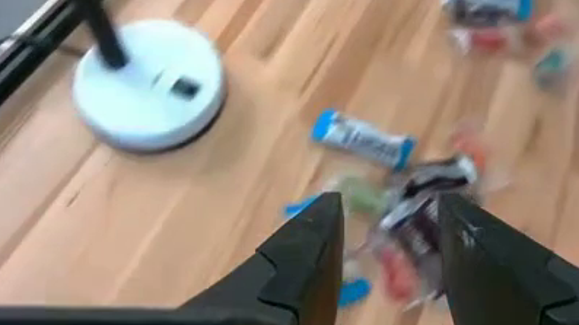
Q1. What is the separation between the fingertips and the blue wrapper near (346, 133)? (Unit: centimetres) No need to be exact. Format: JSON
A1. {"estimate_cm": 33}

